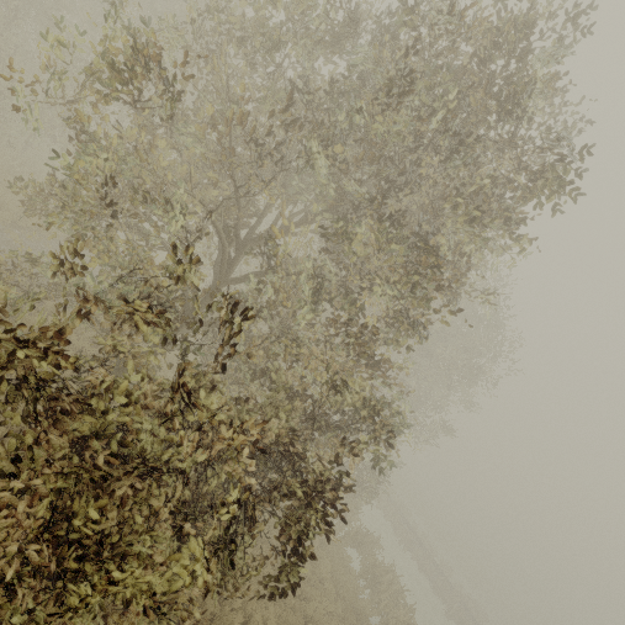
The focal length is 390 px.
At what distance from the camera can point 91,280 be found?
273 inches

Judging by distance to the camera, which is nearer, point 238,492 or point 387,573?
point 238,492

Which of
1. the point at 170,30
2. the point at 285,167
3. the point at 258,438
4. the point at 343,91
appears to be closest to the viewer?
the point at 258,438

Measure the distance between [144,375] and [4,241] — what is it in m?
13.4

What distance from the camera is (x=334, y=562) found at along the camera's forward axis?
57.0 feet

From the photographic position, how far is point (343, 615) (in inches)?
588

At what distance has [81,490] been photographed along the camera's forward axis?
351cm

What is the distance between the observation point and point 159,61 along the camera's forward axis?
178 inches

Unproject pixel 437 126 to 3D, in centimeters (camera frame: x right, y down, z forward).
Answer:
(157, -237, 527)

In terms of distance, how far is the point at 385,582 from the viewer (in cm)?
1975

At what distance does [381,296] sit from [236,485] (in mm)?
3656

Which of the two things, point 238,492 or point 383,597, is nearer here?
point 238,492

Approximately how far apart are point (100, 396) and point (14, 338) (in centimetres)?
133

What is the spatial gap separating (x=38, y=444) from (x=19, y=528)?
0.79 meters

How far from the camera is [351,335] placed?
20.6 feet

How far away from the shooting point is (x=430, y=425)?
25201 mm

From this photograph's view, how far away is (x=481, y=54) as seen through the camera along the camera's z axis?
586 cm

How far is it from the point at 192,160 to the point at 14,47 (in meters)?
13.0

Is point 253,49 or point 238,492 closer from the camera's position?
point 238,492

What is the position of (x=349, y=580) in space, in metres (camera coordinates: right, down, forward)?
(1.66, 12.37, 17.88)

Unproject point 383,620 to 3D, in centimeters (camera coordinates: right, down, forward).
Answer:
(339, 1485, 1869)

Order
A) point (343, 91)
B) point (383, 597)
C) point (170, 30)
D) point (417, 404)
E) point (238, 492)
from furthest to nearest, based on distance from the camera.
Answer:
point (417, 404) → point (383, 597) → point (170, 30) → point (343, 91) → point (238, 492)
